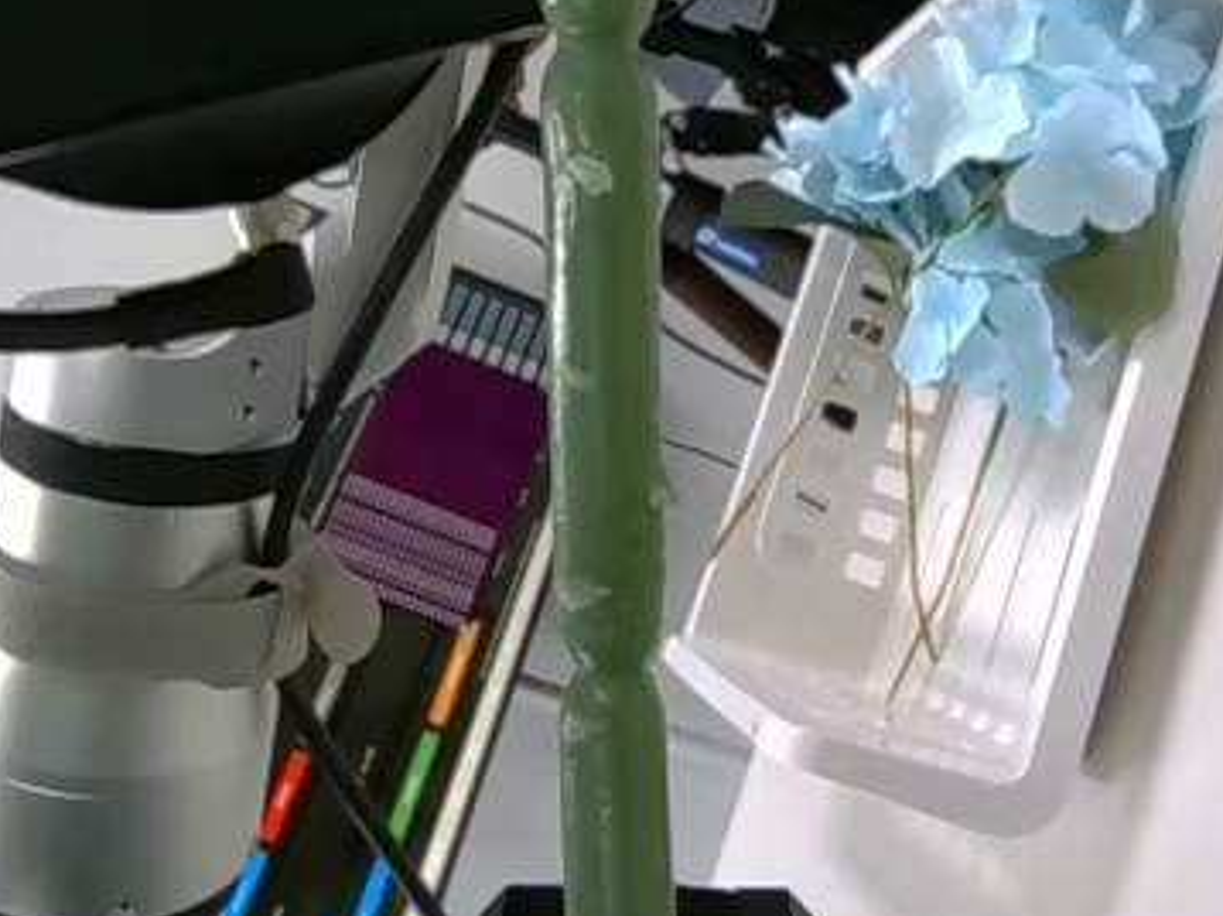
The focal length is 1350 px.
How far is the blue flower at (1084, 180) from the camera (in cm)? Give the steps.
Physical size ≈ 5.6 cm
Edge pixels: (1068, 235), (1111, 94)
Apparent size = √((1111 - 1068)² + (235 - 94)²) = 147 px
Distance from the camera = focal length × physical size / apparent size = 1350 × 5.6 / 147 = 51.4 cm
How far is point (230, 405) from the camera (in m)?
0.28
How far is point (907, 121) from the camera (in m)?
0.55
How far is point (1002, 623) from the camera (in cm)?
60.4
